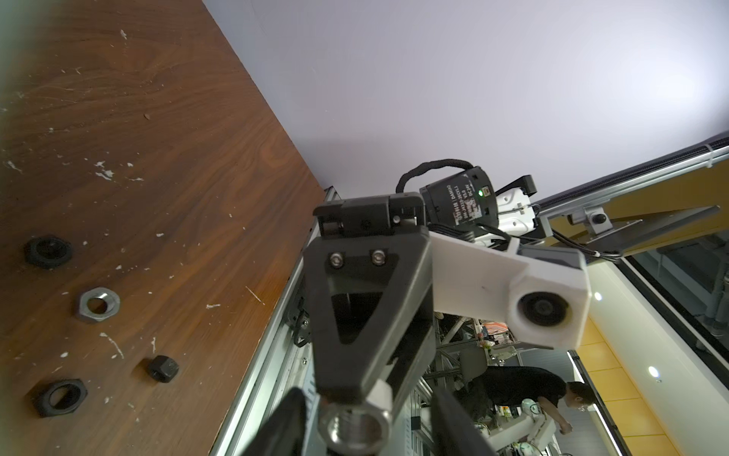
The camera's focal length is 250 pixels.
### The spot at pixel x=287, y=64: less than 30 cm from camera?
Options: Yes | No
No

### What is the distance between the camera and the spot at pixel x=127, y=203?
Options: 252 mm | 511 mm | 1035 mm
252 mm

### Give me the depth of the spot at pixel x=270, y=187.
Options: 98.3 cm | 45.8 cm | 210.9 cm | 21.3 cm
45.8 cm

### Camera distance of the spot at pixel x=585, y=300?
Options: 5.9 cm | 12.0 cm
12.0 cm

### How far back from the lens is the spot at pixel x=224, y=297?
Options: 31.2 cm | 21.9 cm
31.2 cm

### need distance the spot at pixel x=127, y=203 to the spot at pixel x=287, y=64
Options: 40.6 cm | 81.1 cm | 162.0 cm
40.6 cm

